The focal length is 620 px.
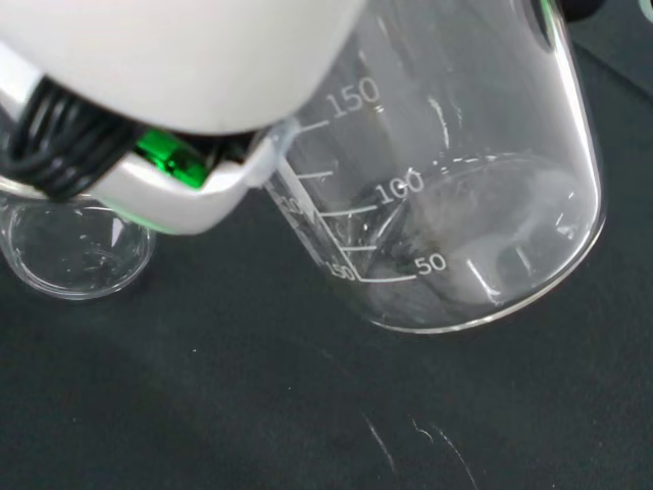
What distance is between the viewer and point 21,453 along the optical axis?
24.2 centimetres

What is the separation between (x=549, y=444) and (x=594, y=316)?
0.08 metres

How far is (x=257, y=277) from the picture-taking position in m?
0.30

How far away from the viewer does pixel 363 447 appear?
28.1 cm

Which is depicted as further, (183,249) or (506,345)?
(506,345)

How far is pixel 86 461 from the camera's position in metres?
0.25

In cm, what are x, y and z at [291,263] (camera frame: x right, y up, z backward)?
(-1.9, -0.9, -30.8)

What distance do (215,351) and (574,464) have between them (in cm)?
18.3

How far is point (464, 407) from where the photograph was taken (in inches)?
11.92

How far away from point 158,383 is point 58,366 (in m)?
0.04

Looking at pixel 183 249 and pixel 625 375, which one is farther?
pixel 625 375

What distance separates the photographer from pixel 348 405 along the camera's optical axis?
0.941 ft

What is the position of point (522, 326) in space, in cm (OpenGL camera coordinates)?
(10.2, -4.3, -33.2)

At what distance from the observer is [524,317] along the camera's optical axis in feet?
1.10

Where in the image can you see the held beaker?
[450, 203]

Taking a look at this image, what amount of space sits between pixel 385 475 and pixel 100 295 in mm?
149

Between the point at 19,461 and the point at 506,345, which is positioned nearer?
the point at 19,461

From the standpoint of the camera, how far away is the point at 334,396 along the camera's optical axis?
28.7cm
